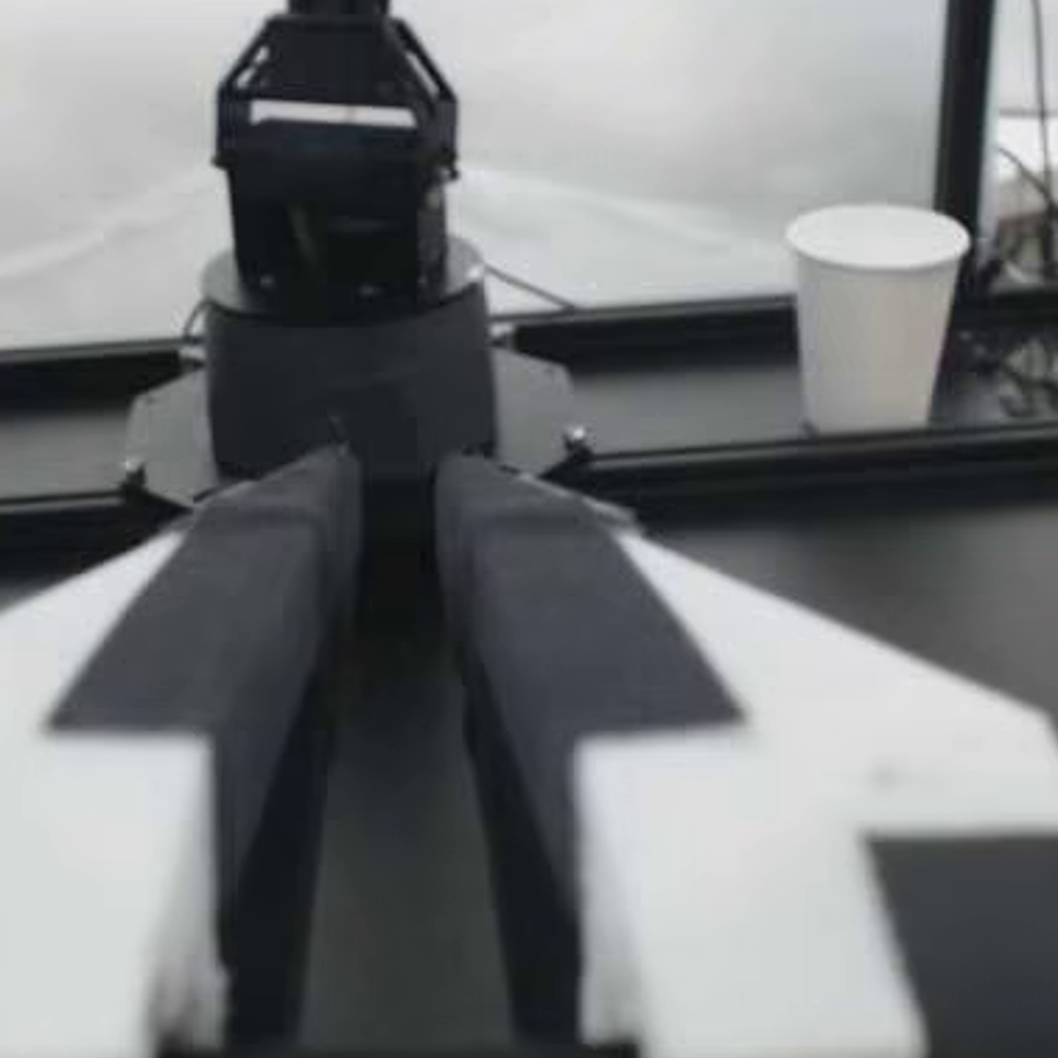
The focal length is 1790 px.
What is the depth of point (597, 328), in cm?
86.4
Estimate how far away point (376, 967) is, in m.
0.496
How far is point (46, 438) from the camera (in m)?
0.804
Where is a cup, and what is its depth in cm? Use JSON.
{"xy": [871, 264], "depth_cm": 73.6}
